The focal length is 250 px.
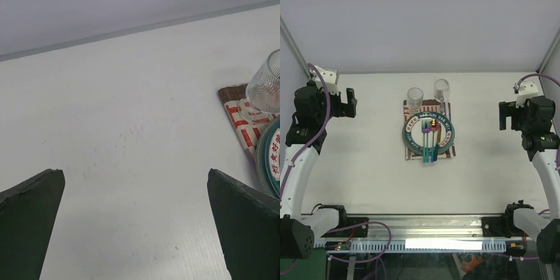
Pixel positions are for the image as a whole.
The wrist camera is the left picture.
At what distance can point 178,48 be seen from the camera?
0.518m

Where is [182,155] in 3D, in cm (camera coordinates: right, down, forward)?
(7.1, 2.6, 43.0)

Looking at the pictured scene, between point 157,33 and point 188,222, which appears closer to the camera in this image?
point 188,222

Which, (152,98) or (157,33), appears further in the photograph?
(157,33)

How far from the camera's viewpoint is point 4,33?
1.642ft

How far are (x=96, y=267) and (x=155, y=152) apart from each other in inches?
7.91

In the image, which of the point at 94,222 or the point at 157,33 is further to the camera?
the point at 157,33

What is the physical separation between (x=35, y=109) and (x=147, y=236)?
0.313 metres

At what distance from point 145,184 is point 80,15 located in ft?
1.159

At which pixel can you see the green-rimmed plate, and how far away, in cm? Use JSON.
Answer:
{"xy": [266, 150], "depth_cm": 38.9}

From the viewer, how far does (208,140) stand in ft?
1.435

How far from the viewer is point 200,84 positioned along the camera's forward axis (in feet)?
1.579

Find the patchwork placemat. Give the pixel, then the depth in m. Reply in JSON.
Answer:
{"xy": [236, 114], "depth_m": 0.441}

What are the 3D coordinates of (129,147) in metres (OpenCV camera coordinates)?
(-0.018, 0.014, 0.441)

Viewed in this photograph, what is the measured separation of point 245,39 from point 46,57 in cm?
41.4

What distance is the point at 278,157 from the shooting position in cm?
39.6

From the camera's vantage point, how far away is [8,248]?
0.286ft

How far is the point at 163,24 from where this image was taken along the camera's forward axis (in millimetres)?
547

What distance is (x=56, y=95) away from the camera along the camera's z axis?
19.40 inches
